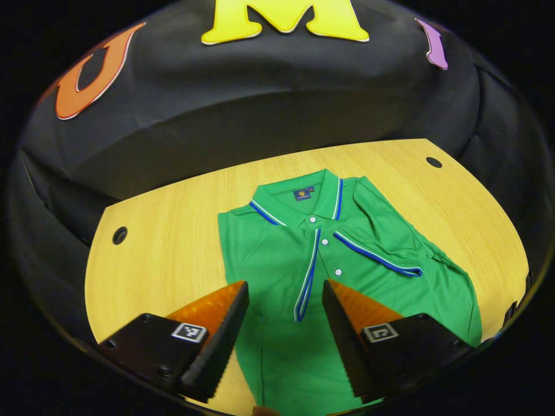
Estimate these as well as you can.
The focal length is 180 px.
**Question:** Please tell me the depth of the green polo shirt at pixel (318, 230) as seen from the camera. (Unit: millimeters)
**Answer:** 270mm

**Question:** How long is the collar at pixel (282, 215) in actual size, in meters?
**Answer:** 0.158m

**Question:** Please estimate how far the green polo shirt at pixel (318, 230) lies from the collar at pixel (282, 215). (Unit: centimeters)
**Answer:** 6.4cm

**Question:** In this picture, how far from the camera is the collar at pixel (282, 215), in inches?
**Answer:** 11.6in

